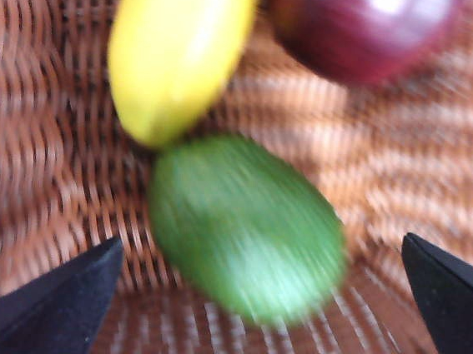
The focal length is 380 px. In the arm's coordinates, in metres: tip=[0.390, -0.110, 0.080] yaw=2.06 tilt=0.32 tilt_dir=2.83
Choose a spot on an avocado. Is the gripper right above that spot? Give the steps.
Avocado: pixel (245, 228)
Spot straight below the gripper: (267, 245)
Error right in the picture ≈ -0.007 m
Error up in the picture ≈ 0.007 m
Picture right, in the arm's axes = (cos(yaw), sin(yaw)) = (cos(2.06), sin(2.06)) = (-0.470, 0.883)
Picture up, in the arm's axes = (-sin(yaw), cos(yaw)) = (-0.883, -0.470)
Move = error right × picture right + error up × picture up = -0.007 × (-0.470, 0.883) + 0.007 × (-0.883, -0.470) = (-0.003, -0.009) m
Target = tip + move = (0.390, -0.110) + (-0.003, -0.009) = (0.387, -0.119) m
Length of the move = √((-0.003)² + (-0.009)²) = 0.009 m
Lined up (within 0.02 m)? 0.009 < 0.02, so yes
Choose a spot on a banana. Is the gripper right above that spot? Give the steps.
Banana: pixel (178, 28)
Spot straight below the gripper: (267, 245)
Error right in the picture ≈ -0.025 m
Error up in the picture ≈ 0.069 m
Picture right, in the arm's axes = (cos(yaw), sin(yaw)) = (cos(2.06), sin(2.06)) = (-0.470, 0.883)
Picture up, in the arm's axes = (-sin(yaw), cos(yaw)) = (-0.883, -0.470)
Move = error right × picture right + error up × picture up = -0.025 × (-0.470, 0.883) + 0.069 × (-0.883, -0.470) = (-0.049, -0.055) m
Target = tip + move = (0.390, -0.110) + (-0.049, -0.055) = (0.341, -0.165) m
Length of the move = √((-0.049)² + (-0.055)²) = 0.074 m
Lined up (within 0.02 m)? 0.074 ≥ 0.02, so no
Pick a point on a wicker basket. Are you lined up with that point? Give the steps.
Wicker basket: pixel (407, 146)
Spot straight below the gripper: (267, 245)
Error right in the picture ≈ 0.072 m
Error up in the picture ≈ 0.026 m
Picture right, in the arm's axes = (cos(yaw), sin(yaw)) = (cos(2.06), sin(2.06)) = (-0.470, 0.883)
Picture up, in the arm's axes = (-sin(yaw), cos(yaw)) = (-0.883, -0.470)
Move = error right × picture right + error up × picture up = 0.072 × (-0.470, 0.883) + 0.026 × (-0.883, -0.470) = (-0.057, 0.051) m
Target = tip + move = (0.390, -0.110) + (-0.057, 0.051) = (0.333, -0.059) m
Length of the move = √((-0.057)² + 0.051²) = 0.076 m
Lined up (within 0.02 m)? 0.076 ≥ 0.02, so no
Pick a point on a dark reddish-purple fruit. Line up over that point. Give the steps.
Dark reddish-purple fruit: pixel (370, 8)
Spot straight below the gripper: (267, 245)
Error right in the picture ≈ 0.030 m
Error up in the picture ≈ 0.073 m
Picture right, in the arm's axes = (cos(yaw), sin(yaw)) = (cos(2.06), sin(2.06)) = (-0.470, 0.883)
Picture up, in the arm's axes = (-sin(yaw), cos(yaw)) = (-0.883, -0.470)
Move = error right × picture right + error up × picture up = 0.030 × (-0.470, 0.883) + 0.073 × (-0.883, -0.470) = (-0.079, -0.008) m
Target = tip + move = (0.390, -0.110) + (-0.079, -0.008) = (0.311, -0.118) m
Length of the move = √((-0.079)² + (-0.008)²) = 0.079 m
Lined up before the move (within 0.02 m)? 0.079 ≥ 0.02, so no
